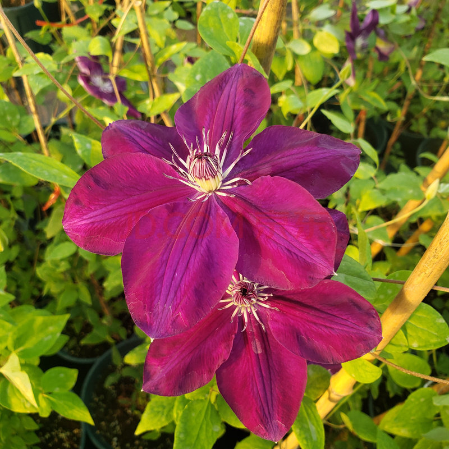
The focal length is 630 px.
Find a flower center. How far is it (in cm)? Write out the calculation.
Pixel: (246, 299)
Endpoints: (232, 276), (264, 330)
Size in pixels = sqrt((264 - 232)^2 + (330 - 276)^2) = 63 px
Physical size: about 3.0 cm
Distance from the camera = focal length * physical size / size in pixels = 630 * 3.0 / 63 = 30.0 cm
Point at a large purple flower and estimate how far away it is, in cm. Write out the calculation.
Pixel: (211, 204)
Endpoints: (83, 246), (357, 152)
Size in pixels = sqrt((357 - 83)^2 + (246 - 152)^2) = 290 px
Physical size: about 12.4 cm
Distance from the camera = focal length * physical size / size in pixels = 630 * 12.4 / 290 = 26.9 cm
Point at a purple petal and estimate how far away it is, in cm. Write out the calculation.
Pixel: (178, 266)
Endpoints: (145, 332), (212, 196)
Size in pixels = sqrt((212 - 145)^2 + (332 - 196)^2) = 152 px
Physical size: about 6.2 cm
Distance from the camera = focal length * physical size / size in pixels = 630 * 6.2 / 152 = 25.7 cm
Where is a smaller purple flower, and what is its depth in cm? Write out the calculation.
Pixel: (264, 349)
Endpoints: (143, 384), (377, 315)
Size in pixels = sqrt((377 - 143)^2 + (384 - 315)^2) = 244 px
Physical size: about 11.5 cm
Distance from the camera = focal length * physical size / size in pixels = 630 * 11.5 / 244 = 29.7 cm
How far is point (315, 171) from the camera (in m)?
0.276
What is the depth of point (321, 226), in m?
0.248
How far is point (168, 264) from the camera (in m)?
0.260
